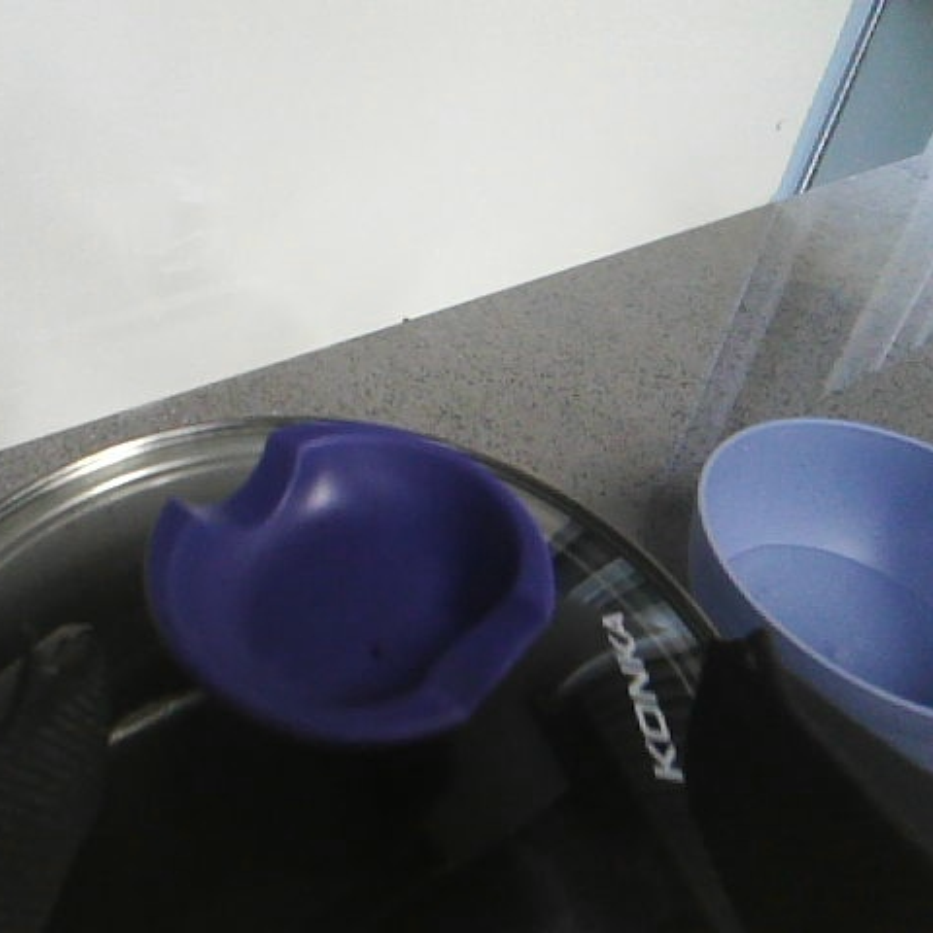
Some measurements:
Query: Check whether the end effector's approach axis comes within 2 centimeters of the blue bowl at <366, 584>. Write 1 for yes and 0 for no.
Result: 1
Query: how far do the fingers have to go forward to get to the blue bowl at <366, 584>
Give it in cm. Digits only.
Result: 3.5
